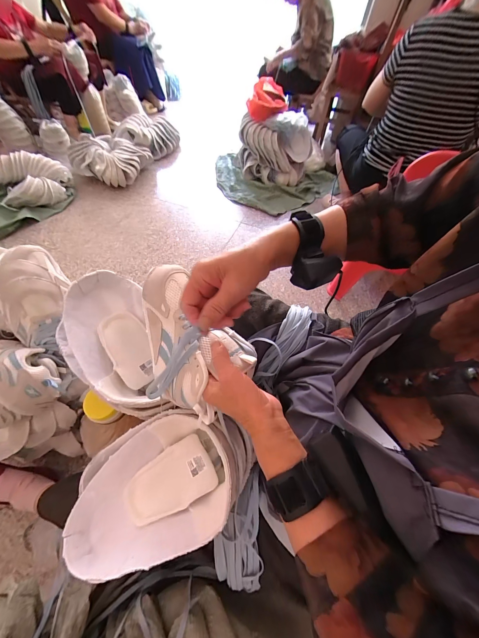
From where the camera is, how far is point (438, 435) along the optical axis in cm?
18.3

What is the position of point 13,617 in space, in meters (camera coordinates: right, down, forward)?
(-0.299, 0.395, 0.317)

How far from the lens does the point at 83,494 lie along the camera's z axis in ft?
1.052

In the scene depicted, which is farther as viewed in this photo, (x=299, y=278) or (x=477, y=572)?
(x=299, y=278)

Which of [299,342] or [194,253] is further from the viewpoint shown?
[194,253]

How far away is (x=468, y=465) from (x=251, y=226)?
51.59 inches

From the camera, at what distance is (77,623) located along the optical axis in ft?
1.153

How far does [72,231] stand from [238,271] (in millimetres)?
1323

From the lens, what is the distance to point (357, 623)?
168 mm

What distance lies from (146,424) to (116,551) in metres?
0.143

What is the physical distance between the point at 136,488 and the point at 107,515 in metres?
0.049

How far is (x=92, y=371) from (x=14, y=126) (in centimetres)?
203.2

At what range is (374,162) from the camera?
1032 millimetres

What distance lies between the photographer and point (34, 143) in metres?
1.606

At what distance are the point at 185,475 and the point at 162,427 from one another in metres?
0.077

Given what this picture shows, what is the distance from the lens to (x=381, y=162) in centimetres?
101.7

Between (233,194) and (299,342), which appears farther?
(233,194)

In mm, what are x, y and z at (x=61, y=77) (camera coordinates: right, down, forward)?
(-1127, -1534, 1518)

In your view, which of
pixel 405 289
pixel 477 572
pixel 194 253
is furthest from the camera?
pixel 194 253

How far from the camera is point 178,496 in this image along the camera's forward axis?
33.1 cm

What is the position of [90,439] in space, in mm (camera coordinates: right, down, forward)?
(-274, 221, 439)

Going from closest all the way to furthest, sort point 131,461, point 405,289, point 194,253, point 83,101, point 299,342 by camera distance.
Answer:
1. point 405,289
2. point 131,461
3. point 299,342
4. point 194,253
5. point 83,101

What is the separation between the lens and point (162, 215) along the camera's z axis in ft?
4.332
